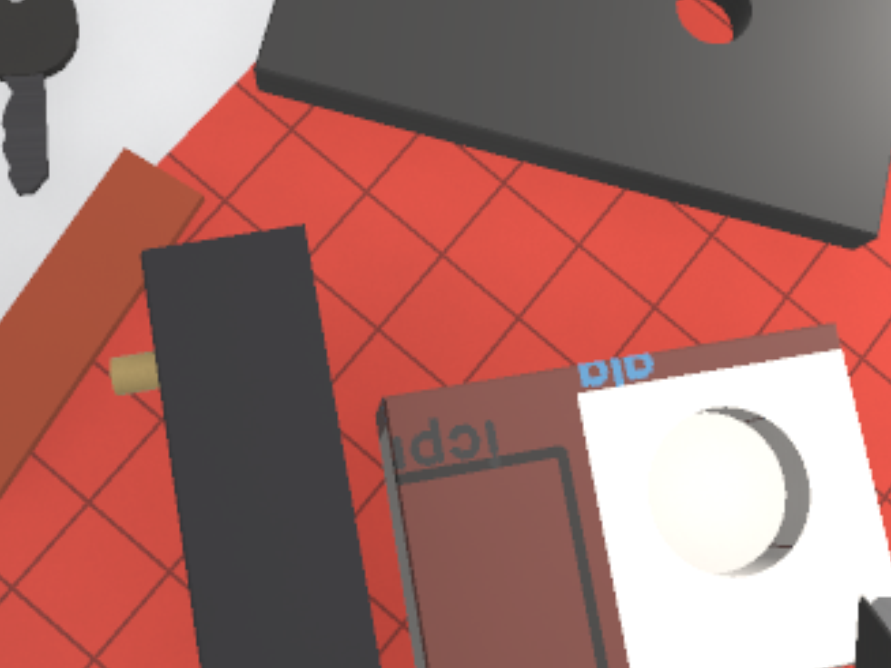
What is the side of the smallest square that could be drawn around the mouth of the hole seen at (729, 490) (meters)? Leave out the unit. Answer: 0.025
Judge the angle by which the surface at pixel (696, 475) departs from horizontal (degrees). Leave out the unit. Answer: 0
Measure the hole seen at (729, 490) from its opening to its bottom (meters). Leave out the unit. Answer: 0.010
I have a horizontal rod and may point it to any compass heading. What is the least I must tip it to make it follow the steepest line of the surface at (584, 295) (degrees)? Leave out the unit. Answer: 0
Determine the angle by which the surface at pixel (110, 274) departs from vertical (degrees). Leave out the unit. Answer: 90
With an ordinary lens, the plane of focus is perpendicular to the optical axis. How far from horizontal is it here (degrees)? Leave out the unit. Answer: 10
